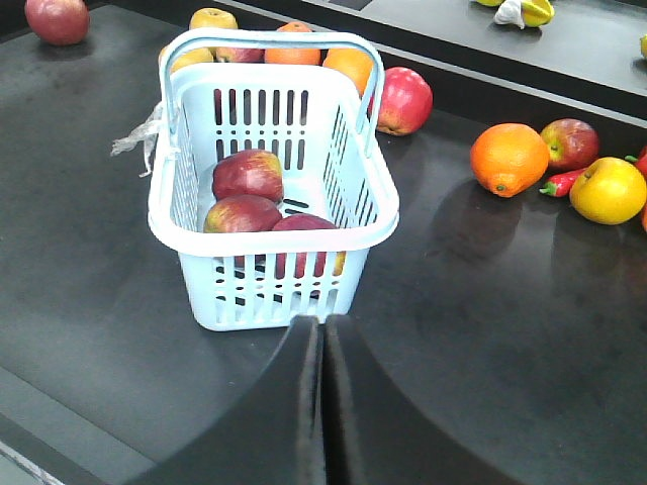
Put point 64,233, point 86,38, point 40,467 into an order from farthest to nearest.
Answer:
point 86,38 > point 64,233 > point 40,467

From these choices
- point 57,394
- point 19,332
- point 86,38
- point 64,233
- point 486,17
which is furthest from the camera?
point 486,17

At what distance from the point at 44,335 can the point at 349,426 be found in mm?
470

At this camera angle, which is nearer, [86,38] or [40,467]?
[40,467]

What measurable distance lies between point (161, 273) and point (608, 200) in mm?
523

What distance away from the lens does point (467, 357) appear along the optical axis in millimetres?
490

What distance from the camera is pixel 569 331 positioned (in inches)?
20.64

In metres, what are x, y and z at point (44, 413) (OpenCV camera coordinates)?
(-0.190, 0.126, 0.344)

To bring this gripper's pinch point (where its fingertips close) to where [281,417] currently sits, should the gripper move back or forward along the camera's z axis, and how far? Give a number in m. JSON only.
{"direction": "back", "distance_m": 0.046}

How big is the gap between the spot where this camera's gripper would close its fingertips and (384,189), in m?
0.32

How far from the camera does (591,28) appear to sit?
114.2 centimetres

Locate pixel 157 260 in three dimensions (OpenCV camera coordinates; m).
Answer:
(-0.179, 0.034, 0.539)

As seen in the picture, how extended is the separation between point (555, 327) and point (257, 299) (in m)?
0.31

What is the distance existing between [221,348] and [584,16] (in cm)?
118.9

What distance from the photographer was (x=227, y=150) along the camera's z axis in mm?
604

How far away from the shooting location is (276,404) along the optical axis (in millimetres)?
78

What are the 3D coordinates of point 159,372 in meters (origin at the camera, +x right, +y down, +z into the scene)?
(-0.146, 0.127, 0.446)

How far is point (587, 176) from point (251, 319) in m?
0.46

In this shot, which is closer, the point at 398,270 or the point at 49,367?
the point at 49,367

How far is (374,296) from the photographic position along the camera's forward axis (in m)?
0.53

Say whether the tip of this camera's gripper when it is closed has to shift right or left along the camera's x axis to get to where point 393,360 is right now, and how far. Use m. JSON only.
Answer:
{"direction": "right", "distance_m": 0.066}

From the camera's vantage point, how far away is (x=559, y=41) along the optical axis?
1.07 metres

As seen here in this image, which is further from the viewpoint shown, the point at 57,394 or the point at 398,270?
the point at 398,270

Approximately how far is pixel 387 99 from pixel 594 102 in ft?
1.17

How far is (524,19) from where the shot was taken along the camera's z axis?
1.10m

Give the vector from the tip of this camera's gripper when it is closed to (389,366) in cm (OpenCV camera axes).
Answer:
(6.1, 10.0, 35.3)

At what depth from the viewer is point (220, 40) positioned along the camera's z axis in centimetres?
38.2
